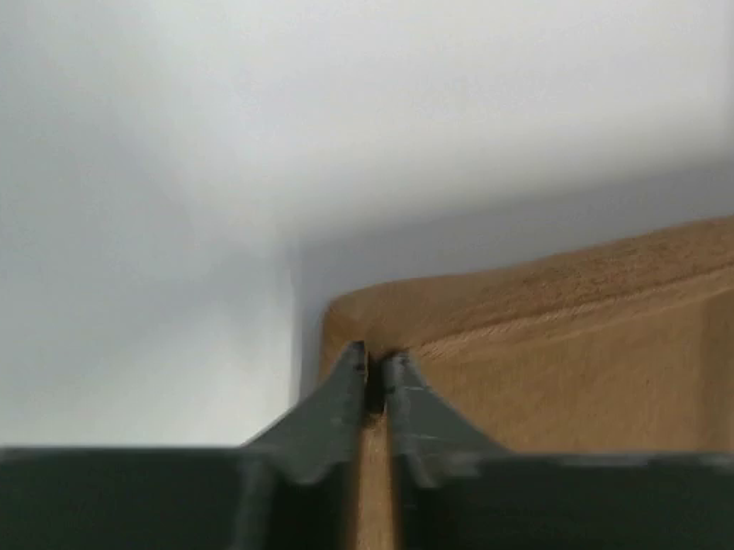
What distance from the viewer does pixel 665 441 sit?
13.69 inches

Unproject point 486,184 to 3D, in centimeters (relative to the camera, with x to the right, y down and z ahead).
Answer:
(4.7, -3.6, 22.0)

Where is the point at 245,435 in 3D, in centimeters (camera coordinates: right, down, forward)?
(-3.7, 4.8, 16.7)

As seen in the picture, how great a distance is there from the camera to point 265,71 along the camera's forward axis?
158mm

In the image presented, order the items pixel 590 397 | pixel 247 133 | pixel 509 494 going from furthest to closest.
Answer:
pixel 590 397
pixel 247 133
pixel 509 494

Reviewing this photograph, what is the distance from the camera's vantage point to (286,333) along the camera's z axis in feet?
0.565

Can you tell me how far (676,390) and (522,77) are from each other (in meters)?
0.238

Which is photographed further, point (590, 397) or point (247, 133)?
point (590, 397)

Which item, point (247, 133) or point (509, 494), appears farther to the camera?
point (247, 133)

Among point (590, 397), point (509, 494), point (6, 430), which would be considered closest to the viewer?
point (509, 494)

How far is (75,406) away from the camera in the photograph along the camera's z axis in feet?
0.451

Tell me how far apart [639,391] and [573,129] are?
16.3 centimetres

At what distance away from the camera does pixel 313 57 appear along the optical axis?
6.57 inches

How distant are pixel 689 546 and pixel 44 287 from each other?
13.8cm

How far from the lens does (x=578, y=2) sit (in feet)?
0.806

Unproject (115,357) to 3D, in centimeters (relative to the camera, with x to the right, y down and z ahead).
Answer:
(-6.4, 2.1, 14.2)

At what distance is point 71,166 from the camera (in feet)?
0.431

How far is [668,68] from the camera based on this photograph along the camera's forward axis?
301 millimetres

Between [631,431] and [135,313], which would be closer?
[135,313]

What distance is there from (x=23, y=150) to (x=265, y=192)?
0.198ft

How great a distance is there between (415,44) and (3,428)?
16.5 cm

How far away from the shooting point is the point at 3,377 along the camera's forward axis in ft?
0.419
